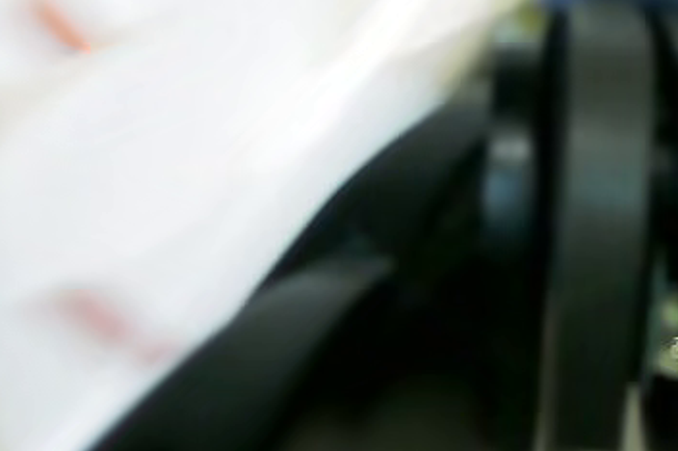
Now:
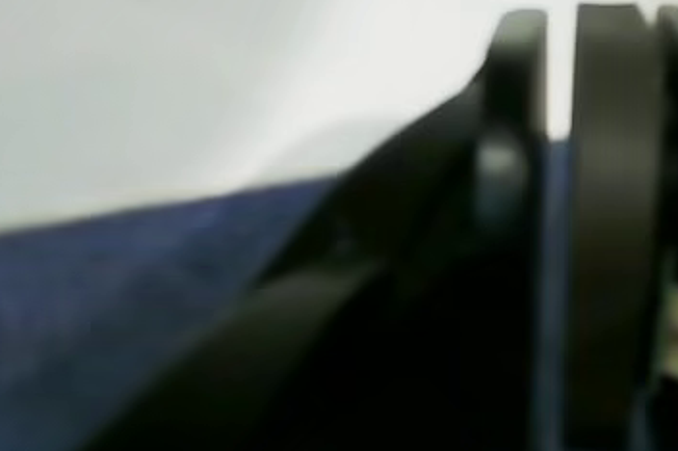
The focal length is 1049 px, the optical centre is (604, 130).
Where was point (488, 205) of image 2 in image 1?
on the gripper
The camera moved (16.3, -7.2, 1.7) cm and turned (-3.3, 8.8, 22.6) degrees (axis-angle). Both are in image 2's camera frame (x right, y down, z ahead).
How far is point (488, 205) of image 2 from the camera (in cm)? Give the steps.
In image 1: it moves with the camera, so can't triangulate
Depth by eye ≈ 9.4 cm
